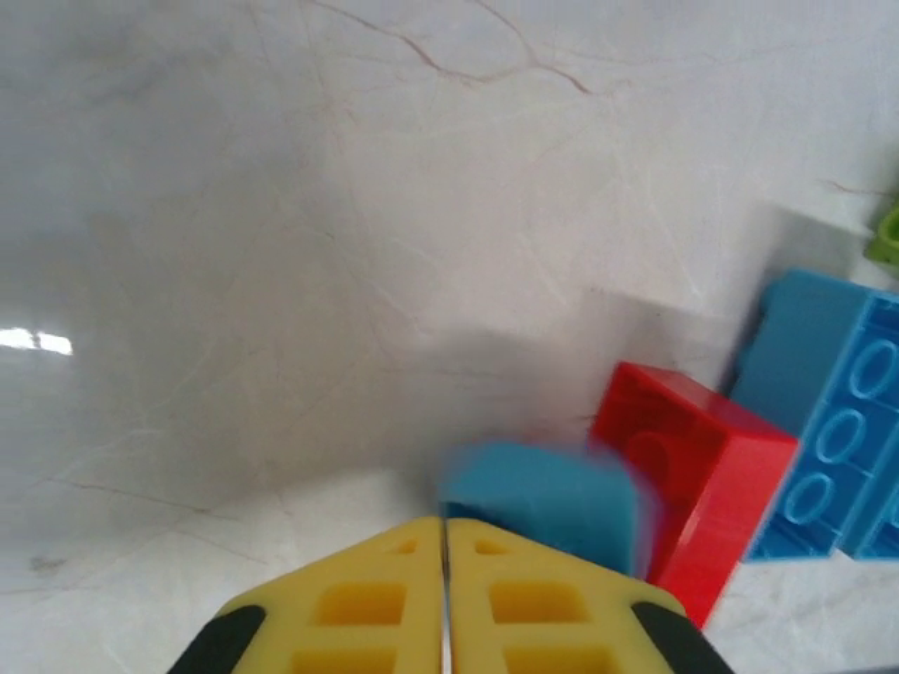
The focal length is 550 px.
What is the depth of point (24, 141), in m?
0.07
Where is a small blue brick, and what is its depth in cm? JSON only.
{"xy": [572, 504], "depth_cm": 9.2}
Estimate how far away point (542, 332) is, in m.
0.11
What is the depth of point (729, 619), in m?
0.17
